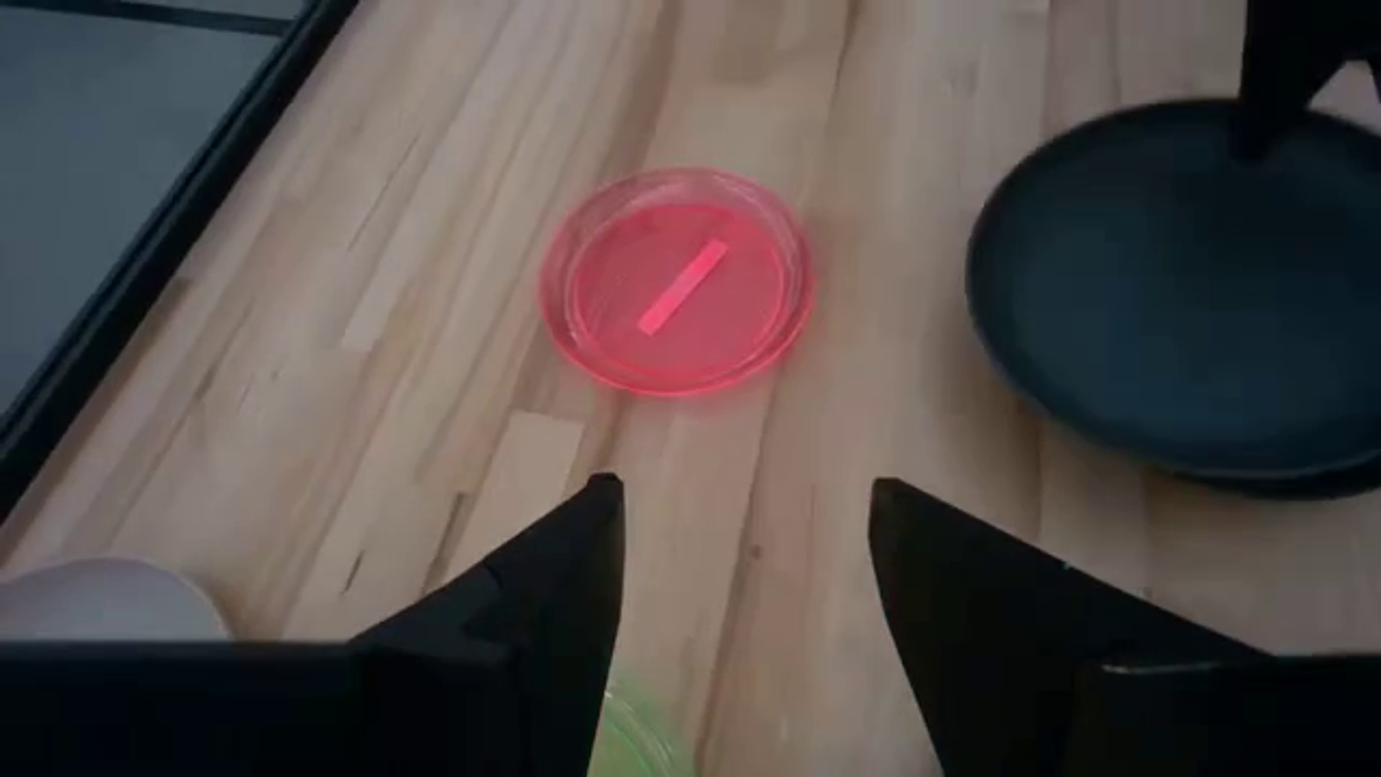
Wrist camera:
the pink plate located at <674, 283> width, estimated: 6.2 in
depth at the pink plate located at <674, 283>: 16.0 in
